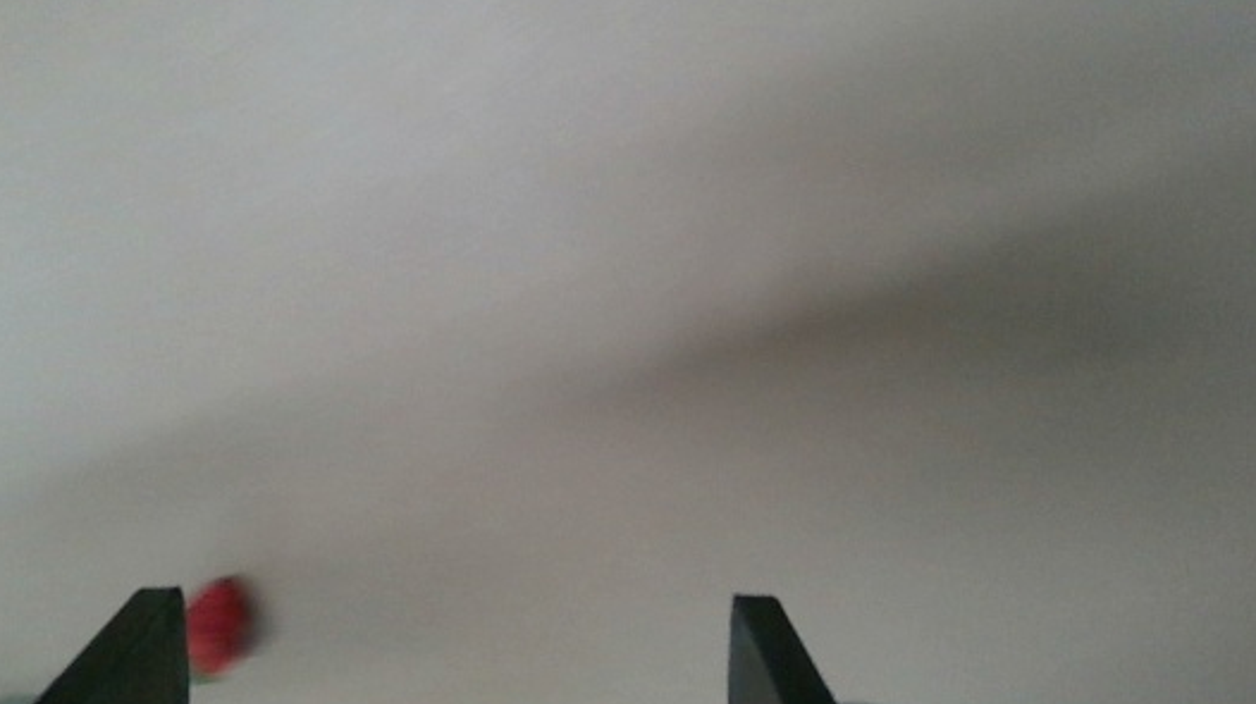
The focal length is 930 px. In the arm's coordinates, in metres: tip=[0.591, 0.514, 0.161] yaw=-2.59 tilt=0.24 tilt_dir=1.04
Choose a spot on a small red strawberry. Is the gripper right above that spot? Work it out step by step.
Small red strawberry: pixel (220, 616)
Where the gripper would land: (590, 344)
Gap right in the image ≈ -0.149 m
Gap up in the image ≈ -0.121 m
Image right, in the arm's axes = (cos(yaw), sin(yaw)) = (cos(-2.59), sin(-2.59)) = (-0.852, -0.524)
Image up, in the arm's axes = (-sin(yaw), cos(yaw)) = (0.524, -0.852)
Move = gap right × image right + gap up × image up = -0.149 × (-0.852, -0.524) + (-0.121) × (0.524, -0.852) = (0.064, 0.181) m
Target = tip + move = (0.591, 0.514) + (0.064, 0.181) = (0.655, 0.695) m
Distance to move = √(0.064² + 0.181²) = 0.192 m
Lined up (within 0.02 m)? 0.192 ≥ 0.02, so no
